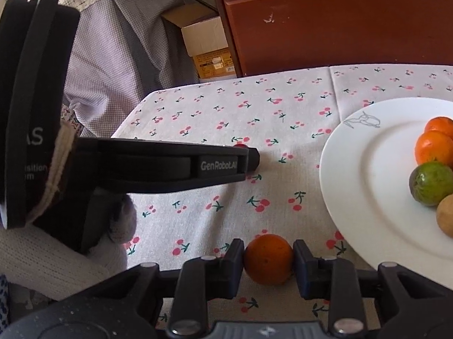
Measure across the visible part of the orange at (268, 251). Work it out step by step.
True size ≈ 2.6 cm
Endpoints: (268, 233), (268, 286)
Size in pixels = 286 − 233 = 53 px
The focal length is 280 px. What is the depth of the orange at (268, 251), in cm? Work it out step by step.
Distance = focal length × true size ÷ size in pixels = 280 × 2.6 ÷ 53 = 13.7 cm
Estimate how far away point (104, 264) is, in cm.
12.2
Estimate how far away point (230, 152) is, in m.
0.124
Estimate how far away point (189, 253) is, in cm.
18.4
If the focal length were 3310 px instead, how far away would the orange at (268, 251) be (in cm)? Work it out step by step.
Distance = focal length × true size ÷ size in pixels = 3310 × 2.6 ÷ 53 = 162.4 cm
